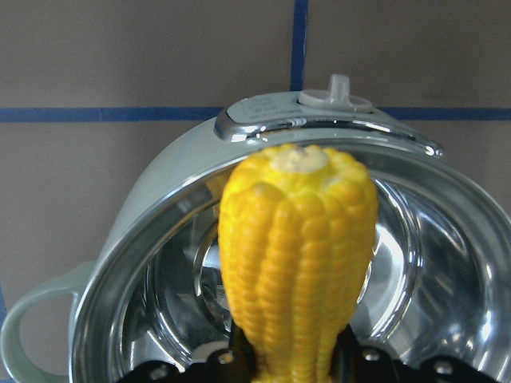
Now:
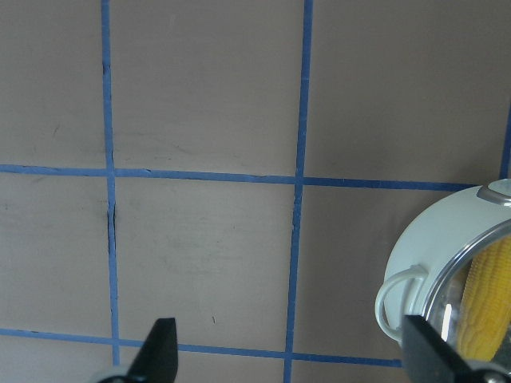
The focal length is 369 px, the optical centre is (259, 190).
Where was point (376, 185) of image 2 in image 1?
[95, 116]
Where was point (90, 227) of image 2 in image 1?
out of view
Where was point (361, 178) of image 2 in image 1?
[66, 105]
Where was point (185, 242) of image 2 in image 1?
out of view
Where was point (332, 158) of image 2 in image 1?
[6, 71]
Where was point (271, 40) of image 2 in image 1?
out of view
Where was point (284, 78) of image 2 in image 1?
out of view
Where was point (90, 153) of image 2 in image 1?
out of view
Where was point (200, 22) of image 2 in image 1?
out of view
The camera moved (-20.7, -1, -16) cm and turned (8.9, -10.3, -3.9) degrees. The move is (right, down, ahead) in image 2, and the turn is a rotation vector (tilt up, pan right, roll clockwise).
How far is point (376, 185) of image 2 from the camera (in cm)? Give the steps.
Same point in image 1: (95, 116)
Lens distortion: small
Corrected for the turn = (95, 116) rotated by (-8.9, 10.3, 3.9) degrees = (175, 169)
Shift in x = 175 - 376 = -201 px
Pixels from centre = 175 - 259 = -84 px
Depth = (focal length * move right - pixels from centre * move ahead) / shift = (369 * (-20.7) - (-84) * (-16)) / (-201) = (-7638.3 - 1344) / (-201) = -8982.3 / (-201) = 44.7 cm
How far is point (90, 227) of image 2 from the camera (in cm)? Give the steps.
Same point in image 1: out of view, so can't triangulate
Estimated depth ~ 48.5 cm
